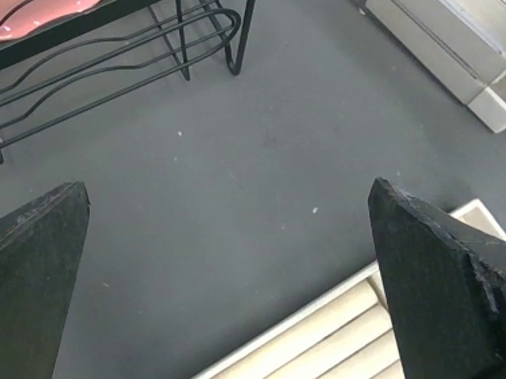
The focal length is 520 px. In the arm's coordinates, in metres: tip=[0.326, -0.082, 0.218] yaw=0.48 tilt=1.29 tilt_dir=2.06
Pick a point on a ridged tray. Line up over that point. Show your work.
Ridged tray: at (323, 368)
Going straight down, the gripper lands at: (239, 284)
Gap right in the picture ≈ 0.048 m
Gap up in the picture ≈ -0.049 m
Picture right, in the arm's axes = (cos(yaw), sin(yaw)) = (cos(0.48), sin(0.48)) = (0.887, 0.462)
Picture up, in the arm's axes = (-sin(yaw), cos(yaw)) = (-0.462, 0.887)
Move = gap right · picture right + gap up · picture up = 0.048 · (0.887, 0.462) + (-0.049) · (-0.462, 0.887) = (0.065, -0.021) m
New position = tip + move = (0.326, -0.082) + (0.065, -0.021) = (0.391, -0.103) m
Length of the move = √(0.065² + (-0.021)²) = 0.068 m
Lined up already (within 0.02 m)? 0.068 ≥ 0.02, so no
